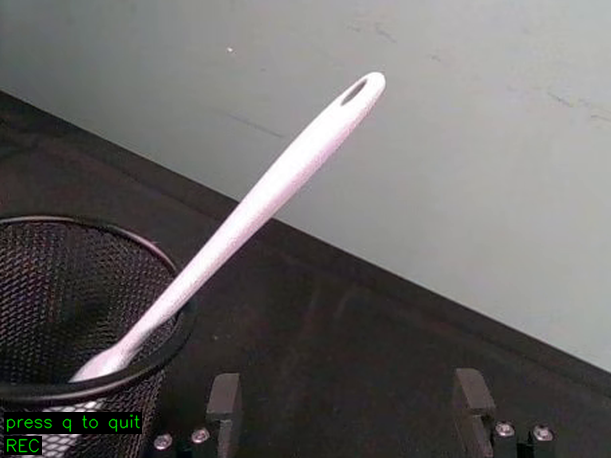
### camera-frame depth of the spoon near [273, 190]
Roughly 17.0 centimeters

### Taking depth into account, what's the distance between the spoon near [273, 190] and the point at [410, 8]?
Roughly 54.6 centimeters

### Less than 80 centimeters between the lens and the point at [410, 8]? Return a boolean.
True

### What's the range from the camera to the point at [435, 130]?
Roughly 68.3 centimeters

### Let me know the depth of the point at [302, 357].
Roughly 33.2 centimeters

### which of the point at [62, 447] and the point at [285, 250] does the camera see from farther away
The point at [285, 250]

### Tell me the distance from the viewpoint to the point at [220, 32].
Roughly 71.7 centimeters

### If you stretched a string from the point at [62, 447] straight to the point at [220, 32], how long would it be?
Roughly 65.5 centimeters

